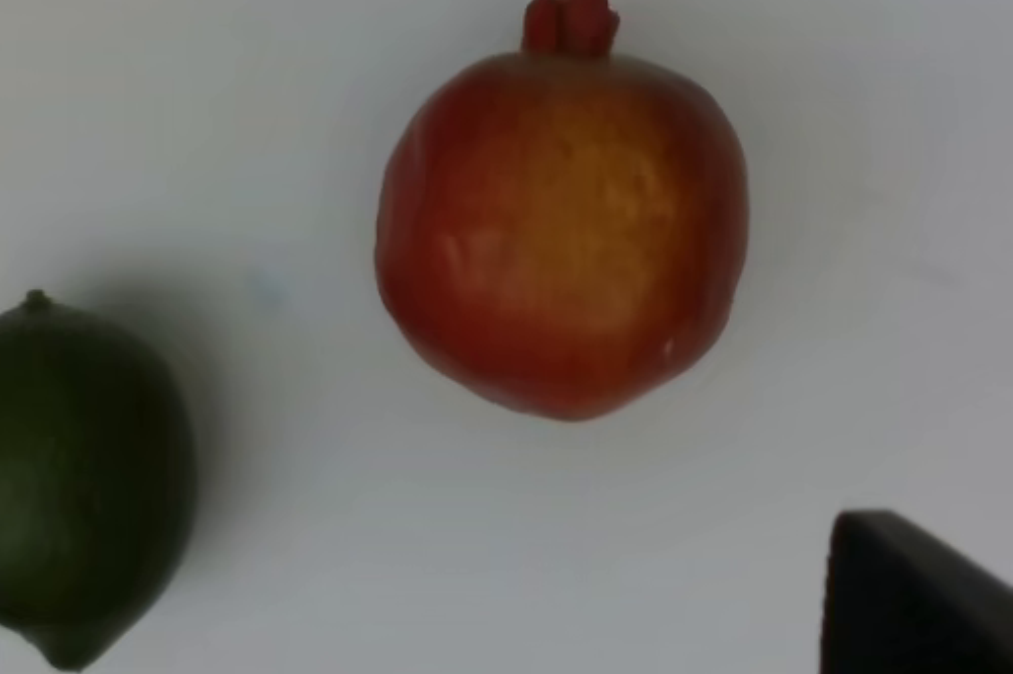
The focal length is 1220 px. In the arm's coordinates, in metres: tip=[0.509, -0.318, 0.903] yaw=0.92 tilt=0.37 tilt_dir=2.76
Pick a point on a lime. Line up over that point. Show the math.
Lime: pixel (59, 472)
Going straight down, the gripper lands at: (451, 398)
Gap right in the image ~ -0.082 m
Gap up in the image ~ -0.015 m
Image right, in the arm's axes = (cos(yaw), sin(yaw)) = (cos(0.92), sin(0.92)) = (0.606, 0.796)
Image up, in the arm's axes = (-sin(yaw), cos(yaw)) = (-0.796, 0.606)
Move = gap right * image right + gap up * image up = -0.082 * (0.606, 0.796) + (-0.015) * (-0.796, 0.606) = (-0.038, -0.074) m
Goal = tip + move = (0.509, -0.318) + (-0.038, -0.074) = (0.471, -0.392) m
Distance to move = sqrt((-0.038)**2 + (-0.074)**2) = 0.083 m
Already lined up (within 0.02 m)? 0.083 >= 0.02, so no
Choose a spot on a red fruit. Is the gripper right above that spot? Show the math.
Red fruit: pixel (562, 239)
Going straight down, the gripper lands at: (451, 398)
Gap right in the image ~ 0.021 m
Gap up in the image ~ 0.034 m
Image right, in the arm's axes = (cos(yaw), sin(yaw)) = (cos(0.92), sin(0.92)) = (0.606, 0.796)
Image up, in the arm's axes = (-sin(yaw), cos(yaw)) = (-0.796, 0.606)
Move = gap right * image right + gap up * image up = 0.021 * (0.606, 0.796) + 0.034 * (-0.796, 0.606) = (-0.014, 0.037) m
Goal = tip + move = (0.509, -0.318) + (-0.014, 0.037) = (0.495, -0.281) m
Distance to move = sqrt((-0.014)**2 + 0.037**2) = 0.040 m
Lined up (within 0.02 m)? 0.040 >= 0.02, so no
